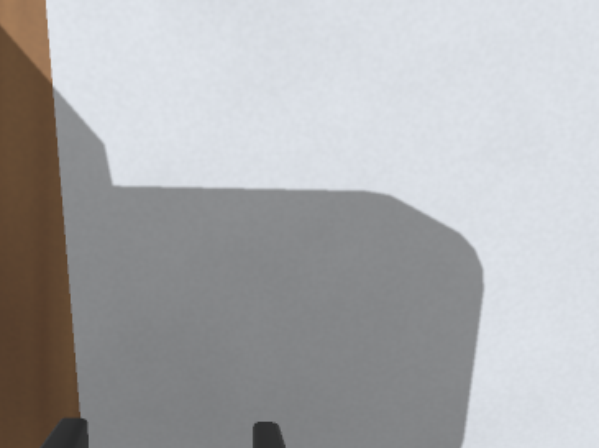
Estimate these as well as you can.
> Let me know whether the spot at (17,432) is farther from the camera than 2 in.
Yes
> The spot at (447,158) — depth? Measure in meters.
0.106
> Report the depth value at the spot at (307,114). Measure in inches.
4.0
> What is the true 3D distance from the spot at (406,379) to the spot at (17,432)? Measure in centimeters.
5.3
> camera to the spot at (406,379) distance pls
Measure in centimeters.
11.6
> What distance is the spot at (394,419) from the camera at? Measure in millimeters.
118
